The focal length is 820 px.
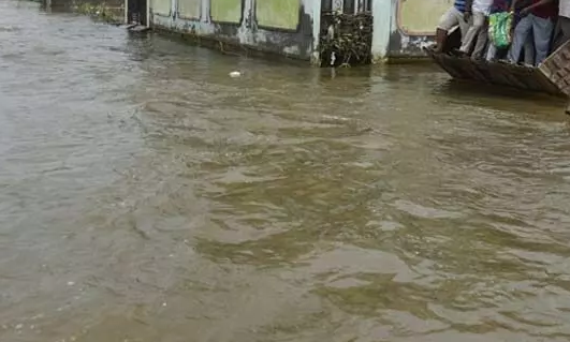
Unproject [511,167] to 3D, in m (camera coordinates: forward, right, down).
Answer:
(6.68, 1.85, -0.03)

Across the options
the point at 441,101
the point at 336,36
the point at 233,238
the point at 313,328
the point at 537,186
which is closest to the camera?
the point at 313,328

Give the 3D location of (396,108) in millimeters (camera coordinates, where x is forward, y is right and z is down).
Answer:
(9773, 1337, -746)

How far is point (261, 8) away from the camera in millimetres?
16737

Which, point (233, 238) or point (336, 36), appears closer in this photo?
point (233, 238)

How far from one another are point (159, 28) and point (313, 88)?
618 inches

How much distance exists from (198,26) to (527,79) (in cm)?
1279

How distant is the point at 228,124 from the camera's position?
8.58 metres

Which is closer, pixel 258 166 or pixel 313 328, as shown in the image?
pixel 313 328

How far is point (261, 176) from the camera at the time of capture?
247 inches

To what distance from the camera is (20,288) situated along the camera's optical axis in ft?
13.1

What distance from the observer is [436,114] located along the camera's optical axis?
938 cm

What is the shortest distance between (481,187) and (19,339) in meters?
3.66

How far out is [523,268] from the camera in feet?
14.3

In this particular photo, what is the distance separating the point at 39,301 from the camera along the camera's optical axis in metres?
3.84

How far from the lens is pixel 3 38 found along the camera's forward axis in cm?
2266

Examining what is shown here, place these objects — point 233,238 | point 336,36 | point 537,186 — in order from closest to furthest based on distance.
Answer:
point 233,238 → point 537,186 → point 336,36

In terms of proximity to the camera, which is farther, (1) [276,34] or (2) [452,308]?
(1) [276,34]

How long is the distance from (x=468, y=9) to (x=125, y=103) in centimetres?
477

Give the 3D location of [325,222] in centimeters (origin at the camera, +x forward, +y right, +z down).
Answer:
(512, 25, 32)

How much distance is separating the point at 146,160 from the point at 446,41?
623 cm

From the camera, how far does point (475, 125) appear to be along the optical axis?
8.62 m

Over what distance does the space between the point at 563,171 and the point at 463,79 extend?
5.65 m
